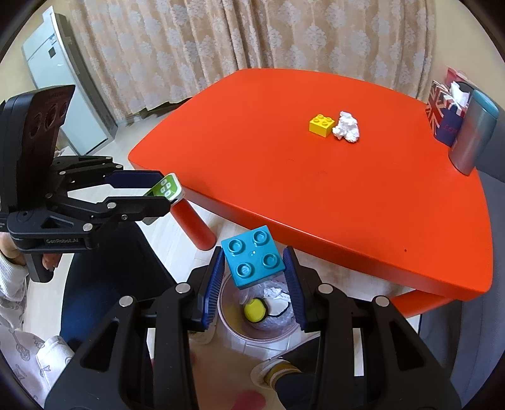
In a largest-first ranking, would it be wrong to place the yellow ball ahead of the blue block at (252, 257)?
[A] no
[B] yes
A
Held up at the same distance, which would hide a larger area of the wall behind it, the blue block at (252, 257) or the yellow ball?
[A] the blue block
[B] the yellow ball
B
Would the lens need a longer focus distance for the yellow ball than for the blue block at (252, 257)?
[A] yes
[B] no
A
